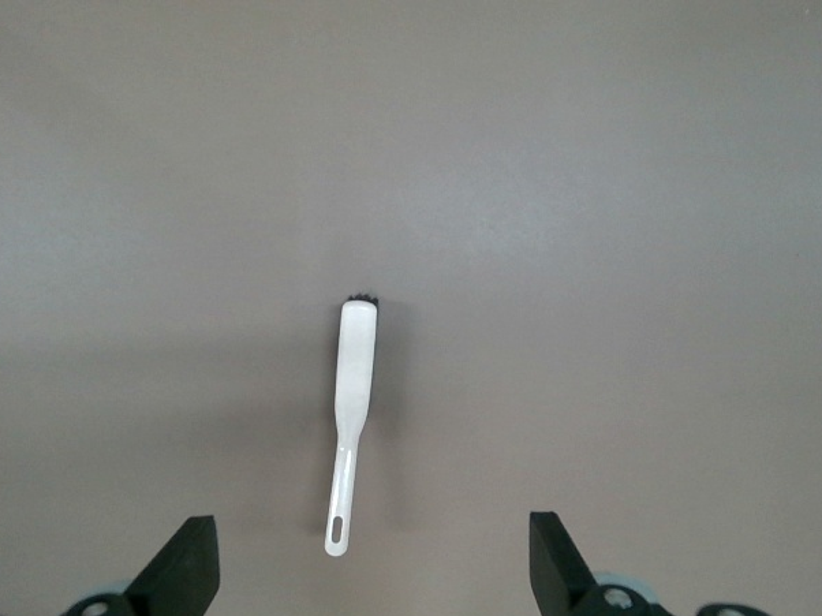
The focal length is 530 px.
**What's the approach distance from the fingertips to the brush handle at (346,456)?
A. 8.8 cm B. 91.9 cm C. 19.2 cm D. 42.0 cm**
D

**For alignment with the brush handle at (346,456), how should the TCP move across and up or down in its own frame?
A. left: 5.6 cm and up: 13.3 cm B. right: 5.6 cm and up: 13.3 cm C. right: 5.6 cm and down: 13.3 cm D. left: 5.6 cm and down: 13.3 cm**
D

